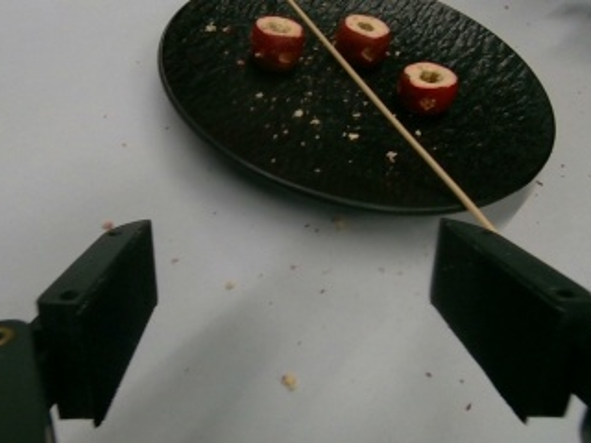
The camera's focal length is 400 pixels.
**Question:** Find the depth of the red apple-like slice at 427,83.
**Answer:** 20.0 cm or so.

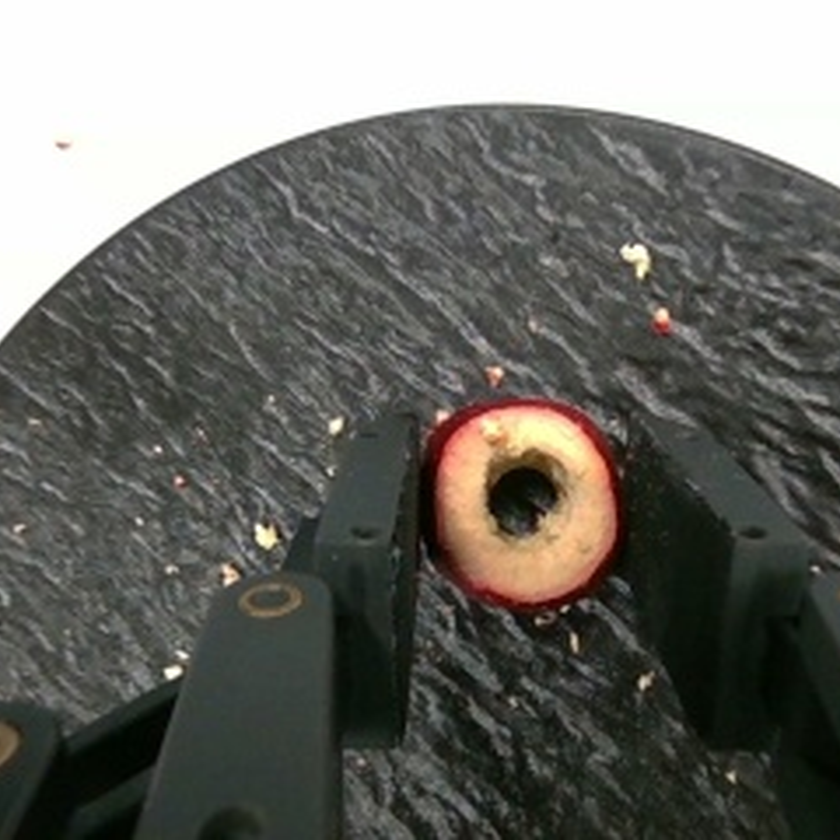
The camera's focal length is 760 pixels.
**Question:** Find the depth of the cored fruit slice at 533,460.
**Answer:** 8.7 cm or so.

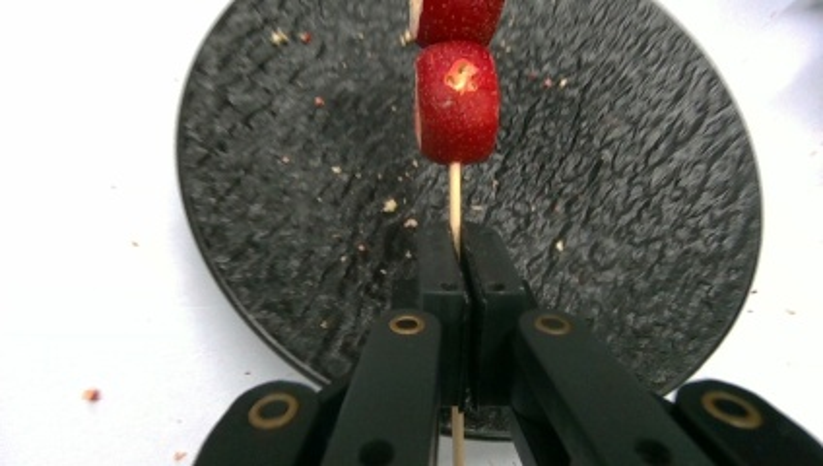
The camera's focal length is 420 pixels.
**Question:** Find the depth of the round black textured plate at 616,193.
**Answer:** 16.0 cm or so.

